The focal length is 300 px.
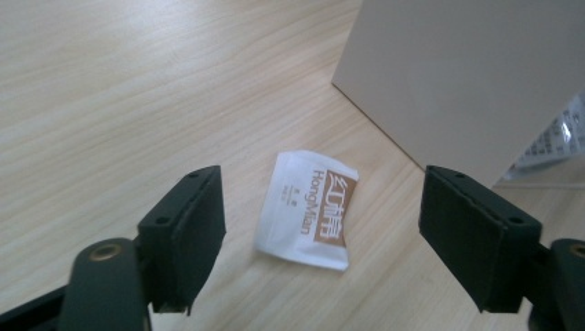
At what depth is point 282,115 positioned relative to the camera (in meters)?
0.200

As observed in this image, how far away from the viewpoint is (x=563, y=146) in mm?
142

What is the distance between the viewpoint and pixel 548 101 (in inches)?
4.83

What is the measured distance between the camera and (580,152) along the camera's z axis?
0.141 meters

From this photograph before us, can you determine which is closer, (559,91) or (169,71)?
(559,91)

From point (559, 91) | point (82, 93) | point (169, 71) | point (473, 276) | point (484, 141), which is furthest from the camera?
point (169, 71)

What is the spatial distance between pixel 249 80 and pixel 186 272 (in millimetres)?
161

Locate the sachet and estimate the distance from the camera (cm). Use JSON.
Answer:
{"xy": [309, 208], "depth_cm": 16.1}

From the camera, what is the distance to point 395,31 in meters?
0.157

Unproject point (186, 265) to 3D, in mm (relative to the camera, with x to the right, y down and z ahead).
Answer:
(-25, 24, 72)

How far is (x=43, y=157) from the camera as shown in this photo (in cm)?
15.7

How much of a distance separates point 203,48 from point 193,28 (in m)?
0.023

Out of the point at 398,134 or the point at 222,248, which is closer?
the point at 222,248

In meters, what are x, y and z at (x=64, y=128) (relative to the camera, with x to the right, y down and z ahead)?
(-0.128, -0.021, 0.166)

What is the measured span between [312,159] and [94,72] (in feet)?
0.485

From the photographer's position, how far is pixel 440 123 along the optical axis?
0.544ft

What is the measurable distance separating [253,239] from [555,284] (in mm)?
123

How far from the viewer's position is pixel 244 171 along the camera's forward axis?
0.175 meters
